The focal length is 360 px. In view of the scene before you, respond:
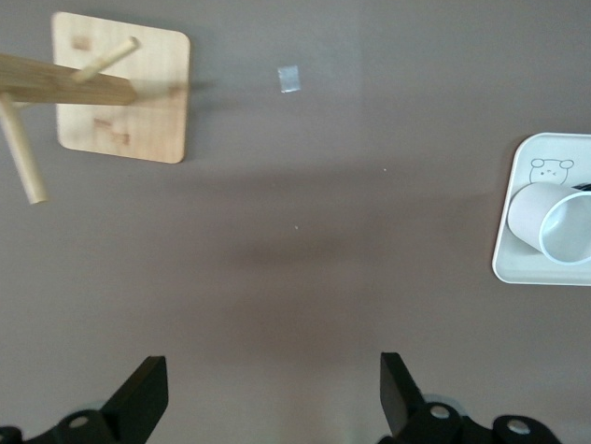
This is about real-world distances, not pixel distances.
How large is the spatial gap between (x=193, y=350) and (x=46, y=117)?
0.39m

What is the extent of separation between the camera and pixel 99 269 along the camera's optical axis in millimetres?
535

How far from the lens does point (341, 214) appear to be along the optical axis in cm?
51.2

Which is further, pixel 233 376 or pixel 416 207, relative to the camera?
pixel 233 376

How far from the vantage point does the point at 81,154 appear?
0.49 metres

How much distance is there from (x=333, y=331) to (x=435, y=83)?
0.38 m

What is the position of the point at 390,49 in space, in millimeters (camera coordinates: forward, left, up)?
(451, -119, 216)

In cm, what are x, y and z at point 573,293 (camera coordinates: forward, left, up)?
(54.9, -43.0, -11.1)

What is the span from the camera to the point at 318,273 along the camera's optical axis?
538 mm

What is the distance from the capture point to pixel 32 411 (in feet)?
2.00

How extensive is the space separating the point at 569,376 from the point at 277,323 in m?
0.50

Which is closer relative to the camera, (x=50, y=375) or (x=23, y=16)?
(x=23, y=16)

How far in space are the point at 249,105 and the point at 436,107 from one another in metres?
0.24

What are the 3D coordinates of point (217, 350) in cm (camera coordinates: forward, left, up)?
(57.6, 12.5, -20.6)

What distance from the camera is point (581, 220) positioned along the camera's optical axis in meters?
0.49

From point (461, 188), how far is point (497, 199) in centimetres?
5.6

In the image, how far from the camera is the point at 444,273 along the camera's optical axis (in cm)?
53.9

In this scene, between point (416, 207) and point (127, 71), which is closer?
point (127, 71)

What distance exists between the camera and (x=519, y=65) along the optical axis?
45.6 centimetres

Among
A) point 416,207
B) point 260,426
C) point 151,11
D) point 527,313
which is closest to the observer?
point 151,11

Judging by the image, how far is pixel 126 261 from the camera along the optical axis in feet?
1.75

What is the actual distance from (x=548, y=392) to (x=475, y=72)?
53.9cm

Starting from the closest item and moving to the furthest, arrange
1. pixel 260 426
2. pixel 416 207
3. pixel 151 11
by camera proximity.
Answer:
pixel 151 11, pixel 416 207, pixel 260 426
